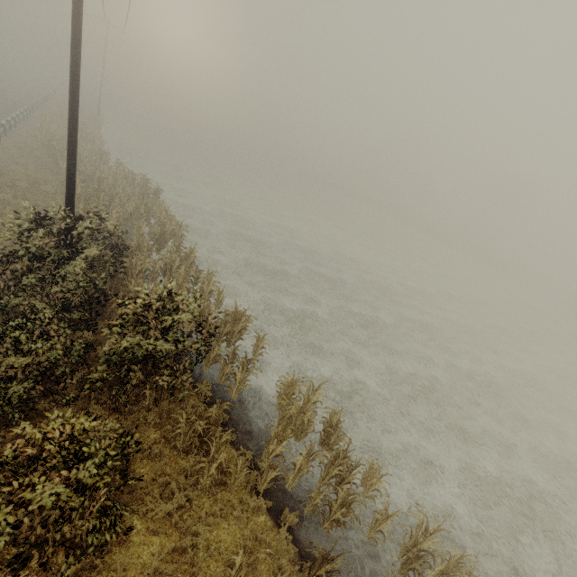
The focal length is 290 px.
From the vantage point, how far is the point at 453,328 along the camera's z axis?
862 inches

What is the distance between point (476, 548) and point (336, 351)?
806 cm

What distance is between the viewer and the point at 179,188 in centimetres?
2917

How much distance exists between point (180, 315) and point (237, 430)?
4096 mm

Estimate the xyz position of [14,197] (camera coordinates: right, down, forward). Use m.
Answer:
(-15.09, -5.00, 15.91)

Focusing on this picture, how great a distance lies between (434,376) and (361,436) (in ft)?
23.7

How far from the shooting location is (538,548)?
906 centimetres

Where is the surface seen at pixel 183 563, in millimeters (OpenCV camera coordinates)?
(-2162, 5668, 5938)

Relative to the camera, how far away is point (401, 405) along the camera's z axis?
1259 cm

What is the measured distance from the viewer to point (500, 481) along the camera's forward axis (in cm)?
1083

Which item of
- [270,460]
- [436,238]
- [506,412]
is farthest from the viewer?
[436,238]

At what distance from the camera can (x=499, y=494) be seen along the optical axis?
10312 millimetres

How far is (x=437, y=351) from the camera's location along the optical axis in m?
18.0

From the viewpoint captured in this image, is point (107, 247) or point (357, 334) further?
point (357, 334)

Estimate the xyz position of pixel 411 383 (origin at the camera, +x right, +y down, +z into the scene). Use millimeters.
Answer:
(6049, 4675, 14180)

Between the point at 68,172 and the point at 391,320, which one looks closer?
the point at 68,172

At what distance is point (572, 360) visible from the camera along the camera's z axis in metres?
24.8

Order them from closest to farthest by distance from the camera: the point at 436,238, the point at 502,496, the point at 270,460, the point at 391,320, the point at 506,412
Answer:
the point at 270,460
the point at 502,496
the point at 506,412
the point at 391,320
the point at 436,238
